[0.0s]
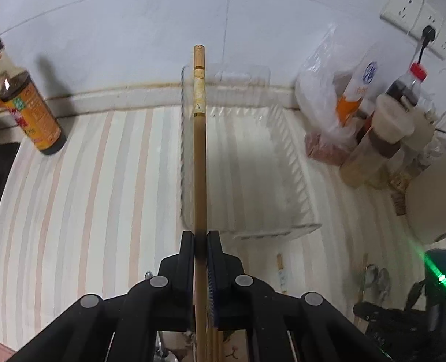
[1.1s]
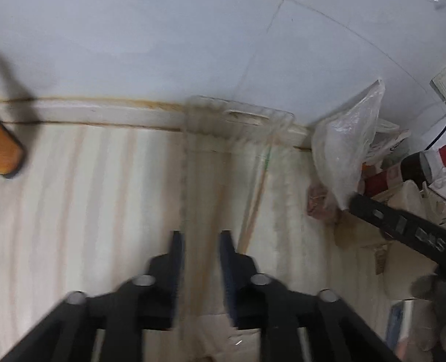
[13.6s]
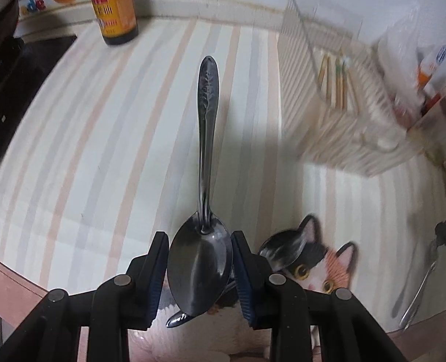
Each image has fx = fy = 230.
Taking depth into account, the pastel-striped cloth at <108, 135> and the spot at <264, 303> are 275 mm apart.
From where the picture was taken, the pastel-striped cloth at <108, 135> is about 264 mm away.
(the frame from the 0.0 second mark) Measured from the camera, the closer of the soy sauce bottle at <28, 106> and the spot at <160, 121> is the soy sauce bottle at <28, 106>.
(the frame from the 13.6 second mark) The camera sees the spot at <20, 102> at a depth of 269 mm.
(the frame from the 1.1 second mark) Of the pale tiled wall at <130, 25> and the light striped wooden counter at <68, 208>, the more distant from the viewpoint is the light striped wooden counter.
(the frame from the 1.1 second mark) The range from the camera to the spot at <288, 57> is 226 mm.
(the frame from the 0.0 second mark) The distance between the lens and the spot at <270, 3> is 250 mm.
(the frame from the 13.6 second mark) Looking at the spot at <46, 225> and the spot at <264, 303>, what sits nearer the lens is the spot at <264, 303>.
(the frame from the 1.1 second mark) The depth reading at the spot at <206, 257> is 299 mm.
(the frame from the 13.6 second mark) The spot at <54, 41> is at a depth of 317 mm.
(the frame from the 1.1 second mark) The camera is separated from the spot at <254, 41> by 205 mm.
